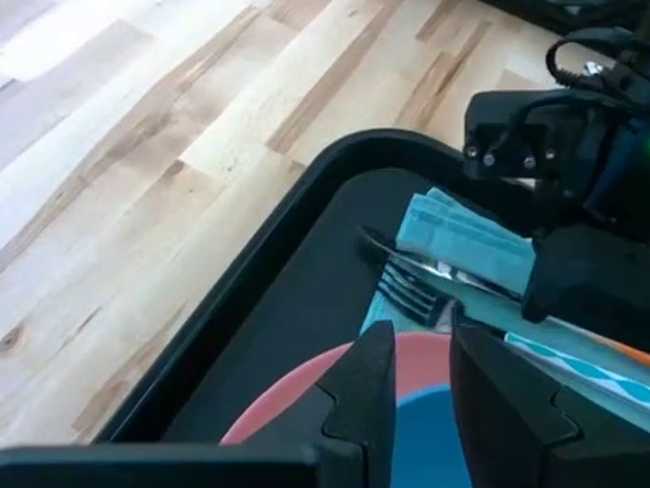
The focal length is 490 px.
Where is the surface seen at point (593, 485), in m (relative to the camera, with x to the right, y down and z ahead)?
(0.026, 0.024, 0.045)

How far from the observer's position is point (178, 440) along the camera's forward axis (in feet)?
0.91

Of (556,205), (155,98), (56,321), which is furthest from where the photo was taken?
(155,98)

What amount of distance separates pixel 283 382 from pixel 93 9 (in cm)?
37.1

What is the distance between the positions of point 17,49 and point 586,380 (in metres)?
0.48

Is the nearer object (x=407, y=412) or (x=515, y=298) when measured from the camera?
(x=407, y=412)

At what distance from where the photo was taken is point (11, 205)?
34.6 centimetres

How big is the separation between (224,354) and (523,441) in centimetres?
25.8

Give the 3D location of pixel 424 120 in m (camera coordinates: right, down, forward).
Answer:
(0.084, -0.103, 0.409)

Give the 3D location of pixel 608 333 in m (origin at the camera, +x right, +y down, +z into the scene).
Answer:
(0.120, 0.038, 0.194)

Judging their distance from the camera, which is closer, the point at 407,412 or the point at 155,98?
the point at 407,412

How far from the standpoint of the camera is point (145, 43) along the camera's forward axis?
0.43 metres

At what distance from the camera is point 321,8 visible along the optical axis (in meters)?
0.47

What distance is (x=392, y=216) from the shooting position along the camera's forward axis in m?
0.35

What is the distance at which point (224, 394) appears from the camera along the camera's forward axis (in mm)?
290

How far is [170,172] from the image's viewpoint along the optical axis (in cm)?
36.7

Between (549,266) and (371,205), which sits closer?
(549,266)

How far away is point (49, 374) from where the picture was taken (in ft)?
0.96

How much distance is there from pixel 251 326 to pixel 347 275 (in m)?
0.07

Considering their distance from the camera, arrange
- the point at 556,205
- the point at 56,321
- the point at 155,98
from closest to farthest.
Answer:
1. the point at 556,205
2. the point at 56,321
3. the point at 155,98

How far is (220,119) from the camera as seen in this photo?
1.296 ft

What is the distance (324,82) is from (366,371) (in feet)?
1.24

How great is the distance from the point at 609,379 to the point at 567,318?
12.8 cm
